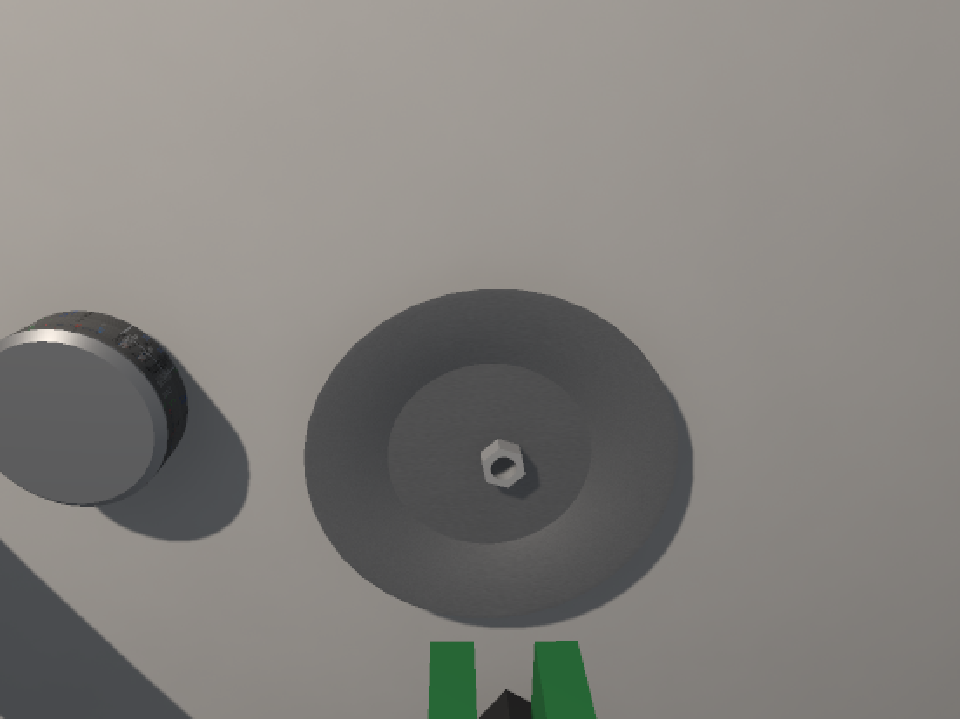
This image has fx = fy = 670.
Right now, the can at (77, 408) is 227 mm from the gripper tips.
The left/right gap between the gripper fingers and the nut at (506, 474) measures 16 mm to the right.
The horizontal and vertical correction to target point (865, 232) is 171 mm to the right and 59 mm up.
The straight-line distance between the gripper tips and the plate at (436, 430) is 190 mm.
